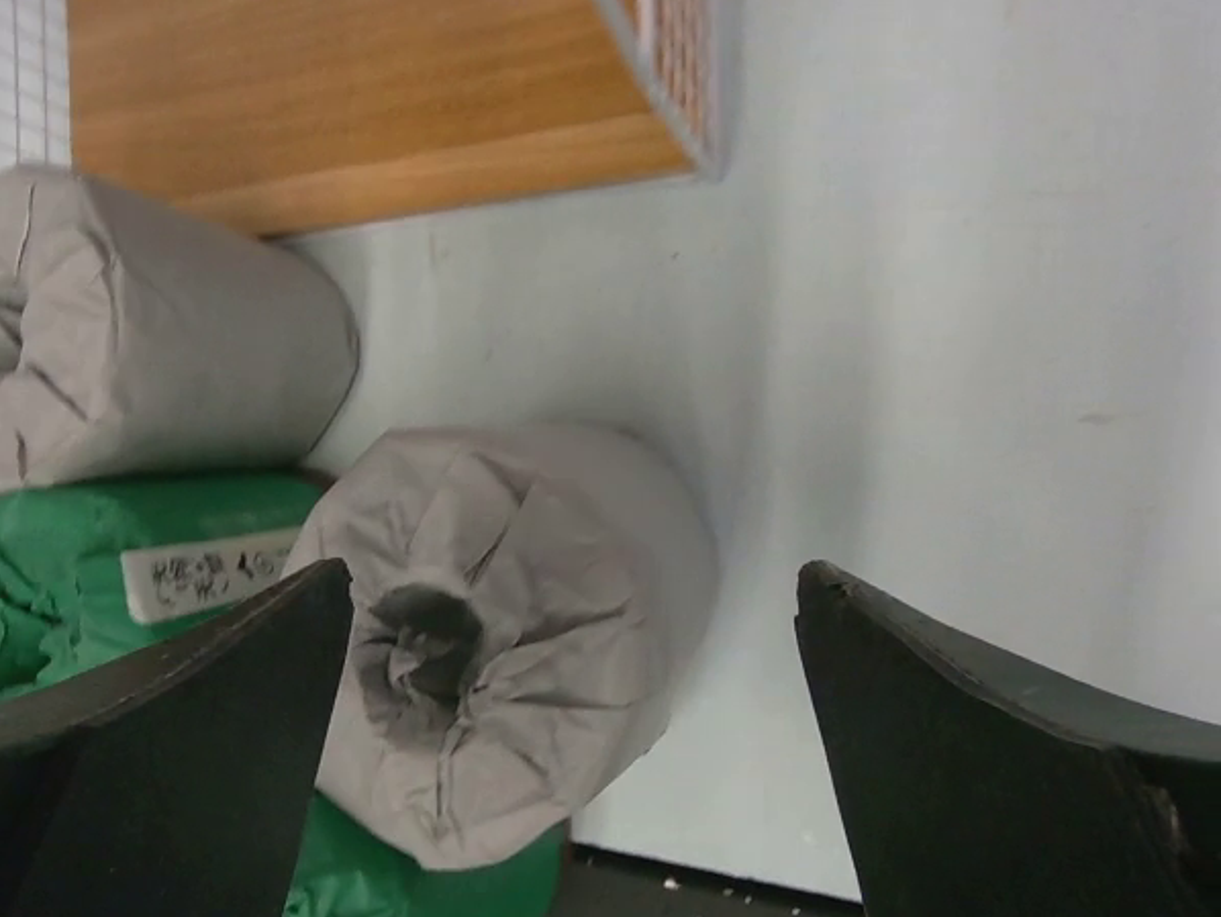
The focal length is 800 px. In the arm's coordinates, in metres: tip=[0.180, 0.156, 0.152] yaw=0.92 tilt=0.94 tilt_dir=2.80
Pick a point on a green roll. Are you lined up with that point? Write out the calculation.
Green roll: at (99, 566)
Where the gripper would land, going straight down: (632, 561)
Error right in the image ≈ -0.149 m
Error up in the image ≈ -0.005 m
Image right, in the arm's axes = (cos(yaw), sin(yaw)) = (cos(0.92), sin(0.92)) = (0.606, 0.796)
Image up, in the arm's axes = (-sin(yaw), cos(yaw)) = (-0.796, 0.606)
Move = error right · image right + error up · image up = -0.149 · (0.606, 0.796) + (-0.005) · (-0.796, 0.606) = (-0.086, -0.122) m
Goal = tip + move = (0.180, 0.156) + (-0.086, -0.122) = (0.094, 0.034) m
Distance to move = √((-0.086)² + (-0.122)²) = 0.149 m
Lined up (within 0.02 m)? 0.149 ≥ 0.02, so no
